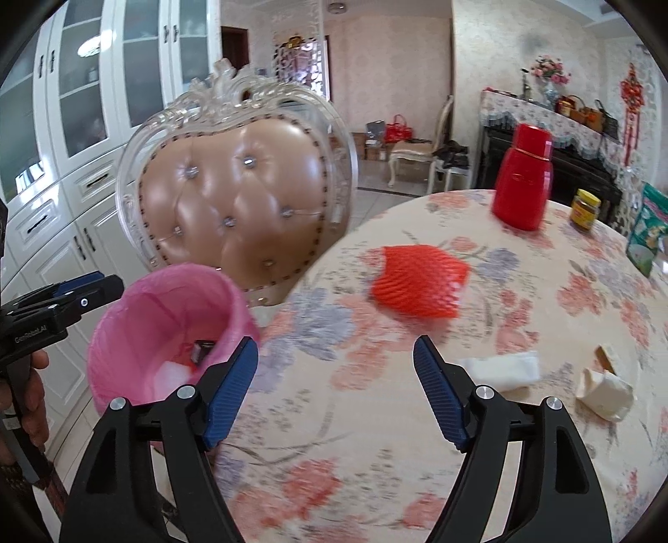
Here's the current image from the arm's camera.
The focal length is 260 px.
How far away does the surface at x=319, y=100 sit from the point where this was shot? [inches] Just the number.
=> 16.8
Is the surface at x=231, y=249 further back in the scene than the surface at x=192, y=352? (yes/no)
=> Yes.
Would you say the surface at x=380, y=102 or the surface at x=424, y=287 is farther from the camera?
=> surface at x=380, y=102
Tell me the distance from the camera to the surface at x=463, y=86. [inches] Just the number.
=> 67.7
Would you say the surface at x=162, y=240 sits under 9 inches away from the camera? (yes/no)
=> No.
